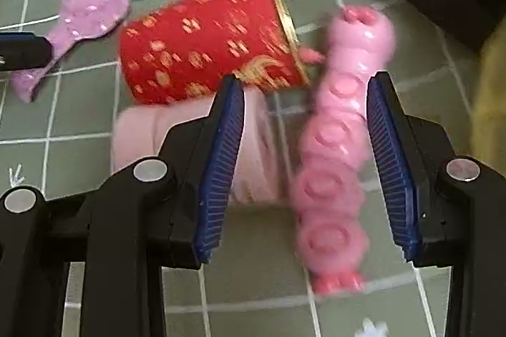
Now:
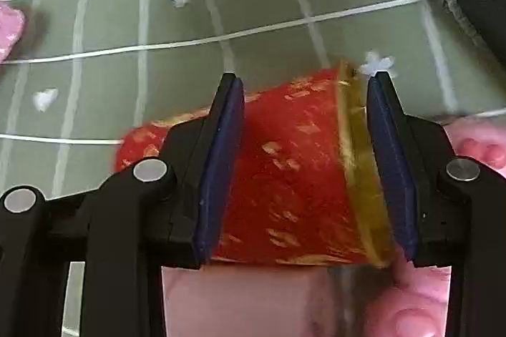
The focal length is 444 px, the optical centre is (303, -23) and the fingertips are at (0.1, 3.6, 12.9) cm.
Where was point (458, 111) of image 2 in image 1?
[345, 6]
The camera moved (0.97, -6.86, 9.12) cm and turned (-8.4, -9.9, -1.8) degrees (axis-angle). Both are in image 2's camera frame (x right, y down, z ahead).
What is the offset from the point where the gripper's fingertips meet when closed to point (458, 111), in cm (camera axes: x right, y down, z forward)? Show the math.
Match in image 1: (345, 6)
Lens distortion: large, but it mostly cancels out here
Corrected for the turn = (345, 6) rotated by (8.4, 9.9, 1.8) degrees = (425, -57)
Disparity in y = -57 - 111 = -168 px
Pixels from centre = -57 - (-23) = -34 px
Depth = (focal length * move down - pixels from centre * move ahead) / disparity = (444 * (-6.86) - (-34) * 9.12) / (-168) = (-3045.84 - (-310.08)) / (-168) = -2735.76 / (-168) = 16.3 cm
Right of the camera: about 6.1 cm
Down from the camera: about 5.3 cm
From the fingertips = (right, down, depth) - fingertips = (6.1, 5.3, 16.3) - (0.1, 3.6, 12.9) = (6.0, 1.7, 3.4) cm
Would closing now pinch that exact spot? no
